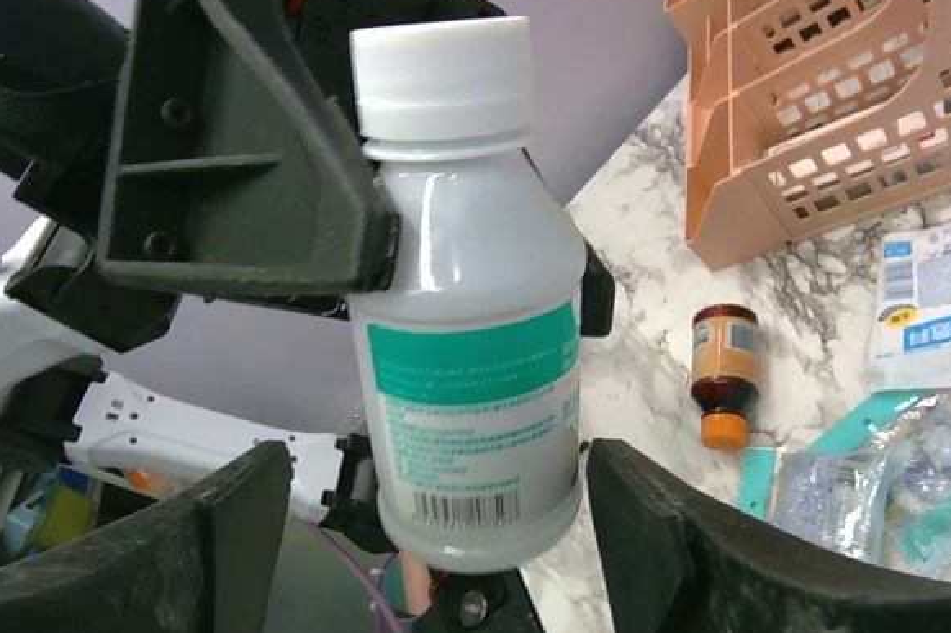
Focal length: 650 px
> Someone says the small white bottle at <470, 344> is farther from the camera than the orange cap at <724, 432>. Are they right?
No.
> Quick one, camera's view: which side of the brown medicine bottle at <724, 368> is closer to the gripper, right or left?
Left.
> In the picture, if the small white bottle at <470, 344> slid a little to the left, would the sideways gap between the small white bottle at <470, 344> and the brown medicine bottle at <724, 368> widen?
Yes.
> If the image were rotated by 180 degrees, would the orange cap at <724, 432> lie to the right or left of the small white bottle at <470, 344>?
Left.
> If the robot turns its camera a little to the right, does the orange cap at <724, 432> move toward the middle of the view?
Yes.
